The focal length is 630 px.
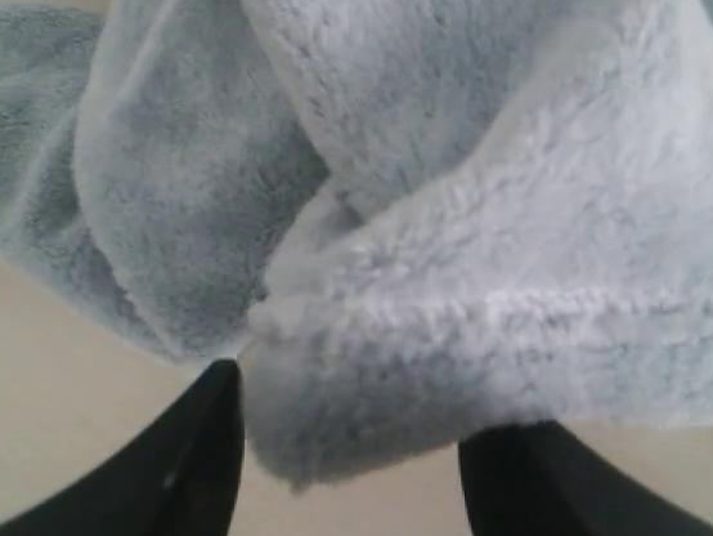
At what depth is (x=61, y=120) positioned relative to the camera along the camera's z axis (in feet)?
0.61

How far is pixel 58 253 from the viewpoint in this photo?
6.51 inches

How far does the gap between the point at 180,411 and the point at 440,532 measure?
3.88 inches

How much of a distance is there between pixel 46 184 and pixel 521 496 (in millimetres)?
146

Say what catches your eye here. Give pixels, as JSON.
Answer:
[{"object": "towel", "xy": [463, 213]}]

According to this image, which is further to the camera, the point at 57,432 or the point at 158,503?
the point at 57,432

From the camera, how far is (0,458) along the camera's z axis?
0.647 feet

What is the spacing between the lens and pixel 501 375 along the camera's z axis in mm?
85

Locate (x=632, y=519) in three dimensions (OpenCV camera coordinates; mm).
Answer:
(30, 27, 70)

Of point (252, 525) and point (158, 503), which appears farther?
point (252, 525)

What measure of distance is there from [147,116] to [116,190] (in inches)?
0.80

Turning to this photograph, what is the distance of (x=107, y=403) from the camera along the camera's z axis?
19.6cm

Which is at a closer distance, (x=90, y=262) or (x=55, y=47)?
(x=90, y=262)

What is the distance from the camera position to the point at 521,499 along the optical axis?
0.09 metres

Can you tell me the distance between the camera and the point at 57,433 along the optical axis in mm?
196

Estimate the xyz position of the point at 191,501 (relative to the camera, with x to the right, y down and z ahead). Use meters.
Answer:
(-0.021, 0.030, 0.084)

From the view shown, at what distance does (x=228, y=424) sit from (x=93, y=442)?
0.11 metres

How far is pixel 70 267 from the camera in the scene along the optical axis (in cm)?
16.4
